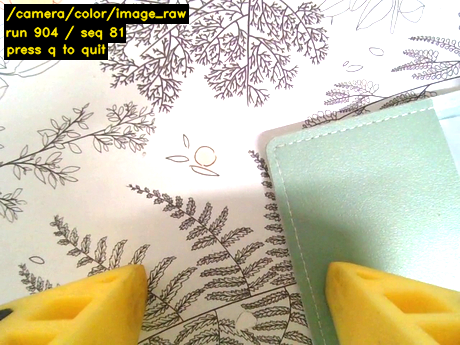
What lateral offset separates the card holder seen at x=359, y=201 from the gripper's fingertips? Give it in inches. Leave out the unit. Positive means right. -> 1.6
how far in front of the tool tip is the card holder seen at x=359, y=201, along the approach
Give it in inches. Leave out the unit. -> 0.4
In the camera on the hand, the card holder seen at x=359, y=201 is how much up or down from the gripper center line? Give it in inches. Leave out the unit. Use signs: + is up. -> 0.9
